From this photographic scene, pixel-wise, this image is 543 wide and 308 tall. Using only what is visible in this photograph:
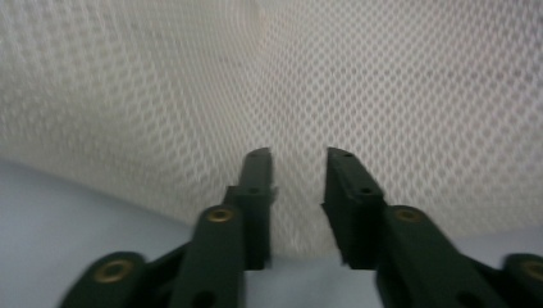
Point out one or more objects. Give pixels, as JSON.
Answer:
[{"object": "honeycomb weave", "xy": [384, 96]}]

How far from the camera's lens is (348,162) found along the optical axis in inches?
3.74

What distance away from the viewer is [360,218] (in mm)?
76

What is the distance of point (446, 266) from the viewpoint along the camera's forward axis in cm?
5.4

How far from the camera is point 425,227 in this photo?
0.07 metres

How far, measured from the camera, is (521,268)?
0.06m

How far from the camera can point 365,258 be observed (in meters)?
0.08

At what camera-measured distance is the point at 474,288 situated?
49 mm
